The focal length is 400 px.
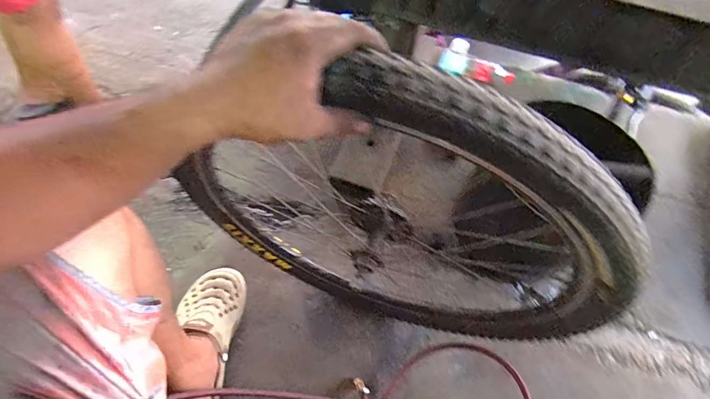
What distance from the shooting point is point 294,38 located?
296 mm

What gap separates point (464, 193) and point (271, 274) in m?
0.51

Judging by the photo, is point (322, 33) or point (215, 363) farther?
point (215, 363)

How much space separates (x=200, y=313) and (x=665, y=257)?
113.8cm

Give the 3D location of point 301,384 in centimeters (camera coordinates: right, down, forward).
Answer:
(-11.1, 38.4, 83.0)

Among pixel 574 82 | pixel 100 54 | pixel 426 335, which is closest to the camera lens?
pixel 426 335

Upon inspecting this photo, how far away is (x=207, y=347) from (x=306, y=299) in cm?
23.0

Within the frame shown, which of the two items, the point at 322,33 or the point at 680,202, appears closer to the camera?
the point at 322,33

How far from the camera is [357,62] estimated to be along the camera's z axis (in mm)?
321

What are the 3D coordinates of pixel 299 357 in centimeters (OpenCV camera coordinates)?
(-11.8, 33.6, 84.8)

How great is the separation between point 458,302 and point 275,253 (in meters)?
0.42

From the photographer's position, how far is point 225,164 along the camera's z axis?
0.58m

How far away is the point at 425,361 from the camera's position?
796mm

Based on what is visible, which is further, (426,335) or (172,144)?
(426,335)

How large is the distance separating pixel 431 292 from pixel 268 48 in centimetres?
72.6

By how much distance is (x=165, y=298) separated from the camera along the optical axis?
589mm

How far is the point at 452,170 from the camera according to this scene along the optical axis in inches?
39.03

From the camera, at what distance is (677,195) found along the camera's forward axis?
3.431 feet

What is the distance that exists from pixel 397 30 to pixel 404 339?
605mm

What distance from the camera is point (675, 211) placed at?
3.407ft

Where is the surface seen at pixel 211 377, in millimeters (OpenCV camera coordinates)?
(-262, 325, 729)

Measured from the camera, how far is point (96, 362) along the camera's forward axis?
0.43 metres

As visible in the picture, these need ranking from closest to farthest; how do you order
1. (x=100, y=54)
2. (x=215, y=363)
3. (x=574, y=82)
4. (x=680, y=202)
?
(x=215, y=363), (x=680, y=202), (x=574, y=82), (x=100, y=54)
